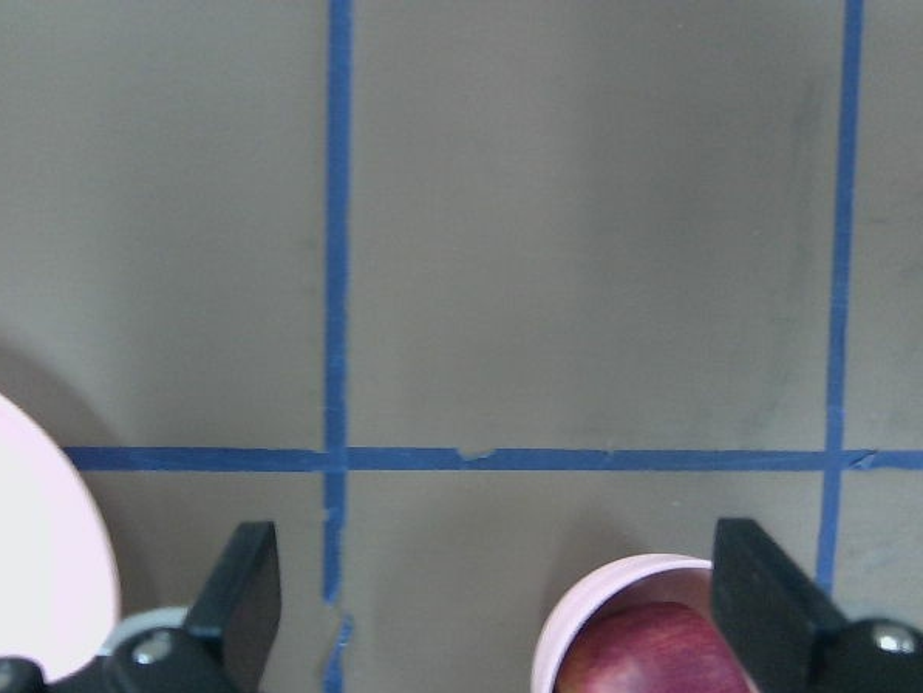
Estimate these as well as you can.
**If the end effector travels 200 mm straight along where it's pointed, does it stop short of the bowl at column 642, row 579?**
No.

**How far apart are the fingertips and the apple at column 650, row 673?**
16.7 cm.

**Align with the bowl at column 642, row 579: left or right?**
Right.

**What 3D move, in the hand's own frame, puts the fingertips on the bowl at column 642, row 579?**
Right: 7.4 cm / down: 8.5 cm / forward: 14.5 cm.

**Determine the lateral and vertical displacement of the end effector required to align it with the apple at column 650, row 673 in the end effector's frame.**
Right: 6.9 cm / down: 10.6 cm.

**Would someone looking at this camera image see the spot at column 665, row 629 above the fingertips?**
No.

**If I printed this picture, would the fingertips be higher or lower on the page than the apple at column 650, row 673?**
Higher.

